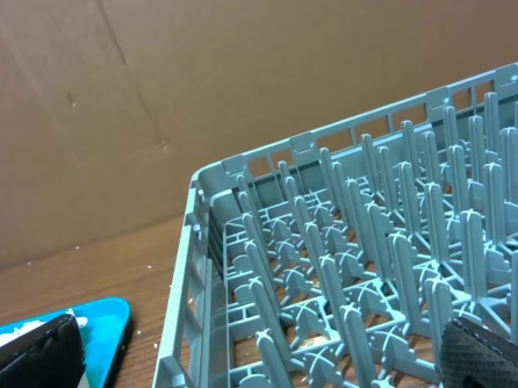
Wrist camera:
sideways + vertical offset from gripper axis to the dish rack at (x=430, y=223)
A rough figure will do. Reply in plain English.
Shift 146 millimetres right and 84 millimetres down.
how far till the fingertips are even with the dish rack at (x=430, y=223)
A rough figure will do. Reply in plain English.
217 millimetres in the pointing direction.
